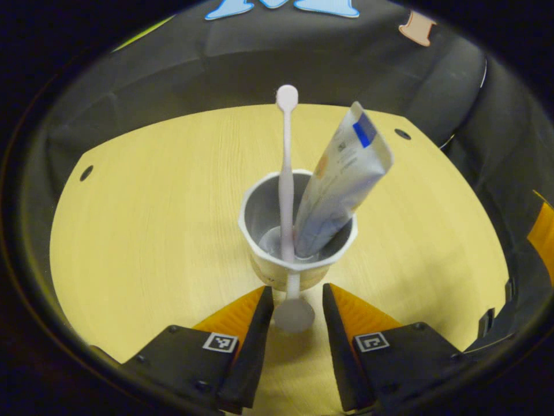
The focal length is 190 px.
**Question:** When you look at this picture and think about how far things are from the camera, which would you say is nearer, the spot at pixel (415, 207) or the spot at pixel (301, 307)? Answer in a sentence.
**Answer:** Checking the spot at pixel (415, 207) against the spot at pixel (301, 307), the one with less depth is the spot at pixel (301, 307).

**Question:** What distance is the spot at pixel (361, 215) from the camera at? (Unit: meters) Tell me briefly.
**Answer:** The depth of the spot at pixel (361, 215) is 0.237 m.

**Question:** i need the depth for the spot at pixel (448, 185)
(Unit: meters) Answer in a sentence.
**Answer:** Along the camera's viewing axis, the spot at pixel (448, 185) is 0.285 m out.

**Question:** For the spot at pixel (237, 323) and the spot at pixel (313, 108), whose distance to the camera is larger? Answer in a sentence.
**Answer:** Checking the spot at pixel (237, 323) against the spot at pixel (313, 108), the farther from the camera turns out to be the spot at pixel (313, 108).

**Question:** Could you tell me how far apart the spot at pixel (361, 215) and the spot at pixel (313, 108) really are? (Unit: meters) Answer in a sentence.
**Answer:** As the crow flies, the spot at pixel (361, 215) to the spot at pixel (313, 108) is 0.352 m.

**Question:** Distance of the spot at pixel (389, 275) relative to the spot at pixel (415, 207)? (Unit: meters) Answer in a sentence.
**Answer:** In the real scene, the spot at pixel (415, 207) and the spot at pixel (389, 275) are separated by 0.150 m, point to point.

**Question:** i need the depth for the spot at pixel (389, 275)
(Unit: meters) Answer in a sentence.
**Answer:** The spot at pixel (389, 275) lies at roughly 0.190 m from the camera.

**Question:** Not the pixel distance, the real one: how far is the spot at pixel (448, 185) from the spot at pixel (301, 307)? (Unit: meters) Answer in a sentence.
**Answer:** The distance separating the spot at pixel (448, 185) and the spot at pixel (301, 307) is roughly 0.443 m.

